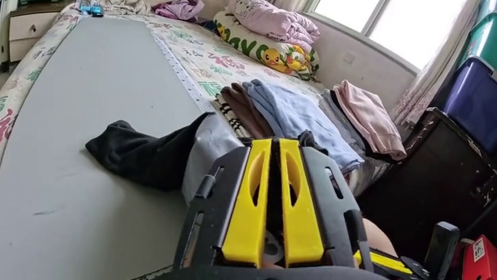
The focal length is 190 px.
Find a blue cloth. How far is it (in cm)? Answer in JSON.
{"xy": [288, 113], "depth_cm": 59.9}
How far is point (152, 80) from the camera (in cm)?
53.8
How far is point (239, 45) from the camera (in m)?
1.561
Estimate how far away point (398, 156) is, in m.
0.898
